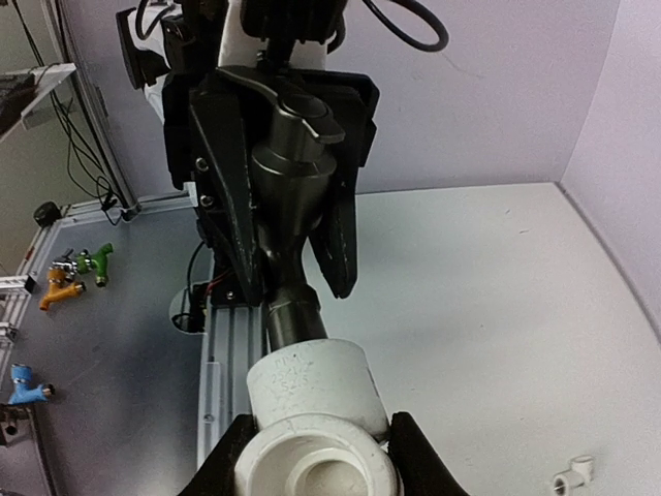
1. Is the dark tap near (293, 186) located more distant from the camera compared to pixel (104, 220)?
No
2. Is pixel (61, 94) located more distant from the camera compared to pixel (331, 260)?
Yes
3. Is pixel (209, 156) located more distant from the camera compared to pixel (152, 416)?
No
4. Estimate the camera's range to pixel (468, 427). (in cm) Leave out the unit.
40.8
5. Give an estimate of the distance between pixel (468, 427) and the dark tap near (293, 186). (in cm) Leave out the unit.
44.4
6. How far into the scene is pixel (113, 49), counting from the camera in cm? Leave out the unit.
46.9
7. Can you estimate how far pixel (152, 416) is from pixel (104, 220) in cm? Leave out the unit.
48.7
